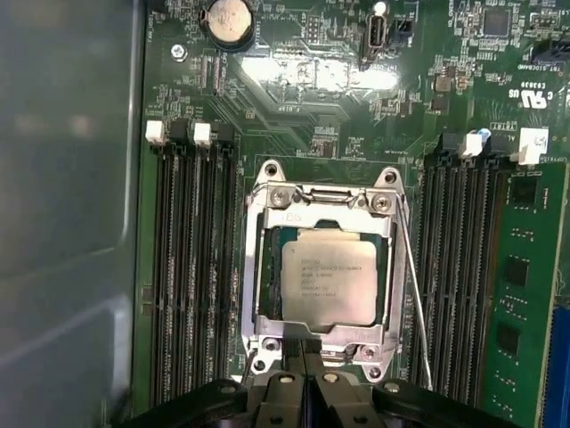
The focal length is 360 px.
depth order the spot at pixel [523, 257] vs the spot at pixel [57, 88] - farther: the spot at pixel [523, 257]
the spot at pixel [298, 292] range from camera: 0.161m
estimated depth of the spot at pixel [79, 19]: 0.119m
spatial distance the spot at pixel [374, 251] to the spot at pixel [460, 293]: 0.048m
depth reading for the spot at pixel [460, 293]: 0.165m
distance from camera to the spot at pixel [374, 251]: 0.160m
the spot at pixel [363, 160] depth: 0.166m
